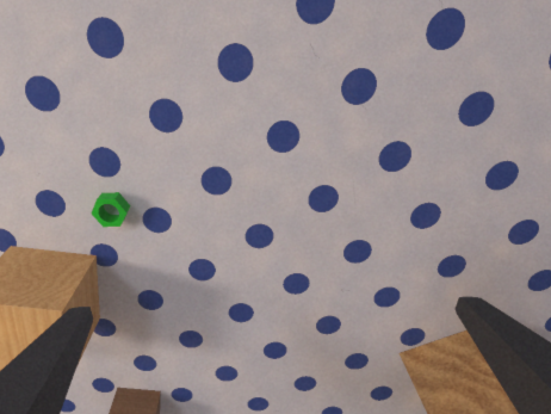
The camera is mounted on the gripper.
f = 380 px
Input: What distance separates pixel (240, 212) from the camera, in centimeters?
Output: approx. 20.1 cm
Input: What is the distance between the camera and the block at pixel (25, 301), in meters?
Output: approx. 0.163 m
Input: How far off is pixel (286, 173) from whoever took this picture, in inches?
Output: approx. 7.6 in
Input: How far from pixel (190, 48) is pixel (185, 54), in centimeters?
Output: approx. 0.3 cm
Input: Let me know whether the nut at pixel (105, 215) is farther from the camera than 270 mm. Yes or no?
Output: no
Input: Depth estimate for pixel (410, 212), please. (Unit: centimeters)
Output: approx. 21.0 cm
